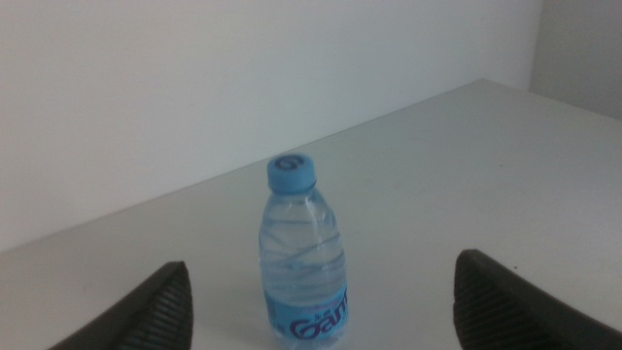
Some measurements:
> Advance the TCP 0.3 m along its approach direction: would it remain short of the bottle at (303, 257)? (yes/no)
no
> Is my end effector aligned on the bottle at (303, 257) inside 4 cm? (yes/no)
no
